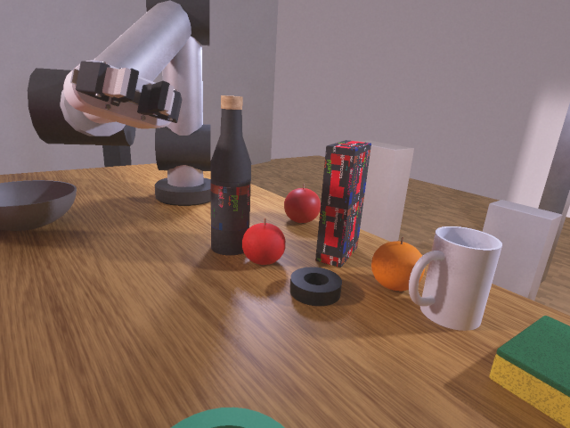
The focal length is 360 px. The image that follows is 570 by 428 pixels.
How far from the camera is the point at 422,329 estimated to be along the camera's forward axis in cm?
40.4

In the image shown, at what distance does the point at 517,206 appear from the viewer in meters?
1.949

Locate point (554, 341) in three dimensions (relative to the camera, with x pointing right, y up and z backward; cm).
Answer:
(25.4, -12.1, -34.1)

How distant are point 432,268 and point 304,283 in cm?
15.1

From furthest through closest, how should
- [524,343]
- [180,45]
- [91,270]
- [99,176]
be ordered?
[99,176] → [180,45] → [91,270] → [524,343]

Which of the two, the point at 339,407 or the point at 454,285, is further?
the point at 454,285

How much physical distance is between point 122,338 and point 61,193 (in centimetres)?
43.9

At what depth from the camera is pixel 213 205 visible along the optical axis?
1.763 ft

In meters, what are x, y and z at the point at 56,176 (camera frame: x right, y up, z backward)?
(-0.589, 0.098, -0.931)

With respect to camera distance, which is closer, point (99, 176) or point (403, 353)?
point (403, 353)

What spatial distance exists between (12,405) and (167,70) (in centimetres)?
59.6

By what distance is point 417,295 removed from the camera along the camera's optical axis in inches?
15.73

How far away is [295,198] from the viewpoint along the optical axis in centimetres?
67.5

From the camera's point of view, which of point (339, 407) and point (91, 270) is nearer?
point (339, 407)

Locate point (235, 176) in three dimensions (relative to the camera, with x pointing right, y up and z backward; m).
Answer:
(-0.070, 0.053, -0.514)

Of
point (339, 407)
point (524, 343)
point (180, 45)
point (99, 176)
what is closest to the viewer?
point (339, 407)

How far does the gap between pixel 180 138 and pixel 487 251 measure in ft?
1.929

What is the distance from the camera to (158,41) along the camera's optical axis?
0.588 metres

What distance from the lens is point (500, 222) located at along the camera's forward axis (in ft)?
6.390

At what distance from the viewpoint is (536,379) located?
0.303m

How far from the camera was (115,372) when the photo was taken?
318 mm

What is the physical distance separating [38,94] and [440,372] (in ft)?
1.838

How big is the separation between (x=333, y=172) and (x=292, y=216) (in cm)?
20.0
